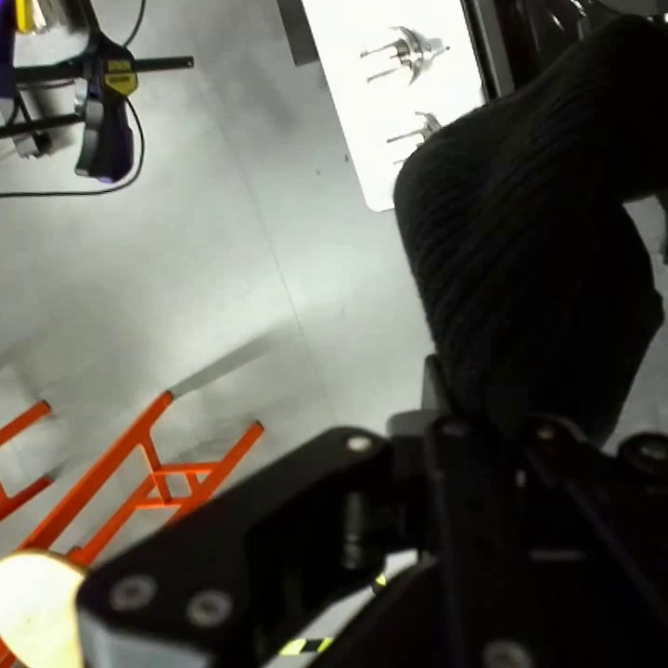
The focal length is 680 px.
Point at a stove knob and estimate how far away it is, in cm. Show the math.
Position in the image: (393, 58)
Edges: (360, 55), (426, 58)
Apparent size = √((426 − 360)² + (58 − 55)²) = 66 px
Actual size ≈ 5.4 cm
Depth = focal length × actual size ÷ apparent size = 680 × 5.4 ÷ 66 = 55.6 cm
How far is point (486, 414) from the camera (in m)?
0.138
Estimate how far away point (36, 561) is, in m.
1.334
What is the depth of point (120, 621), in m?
0.080
